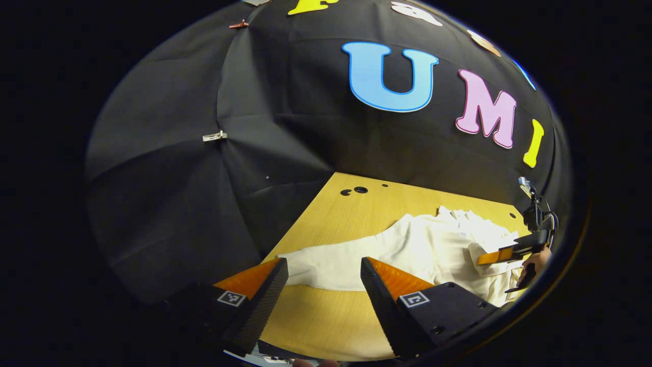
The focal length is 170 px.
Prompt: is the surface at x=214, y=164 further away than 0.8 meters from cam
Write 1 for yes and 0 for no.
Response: 0

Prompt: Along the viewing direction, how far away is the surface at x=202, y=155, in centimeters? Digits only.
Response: 41.5

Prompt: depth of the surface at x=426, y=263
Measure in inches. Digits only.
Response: 10.3

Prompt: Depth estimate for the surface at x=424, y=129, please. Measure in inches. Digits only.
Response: 19.1

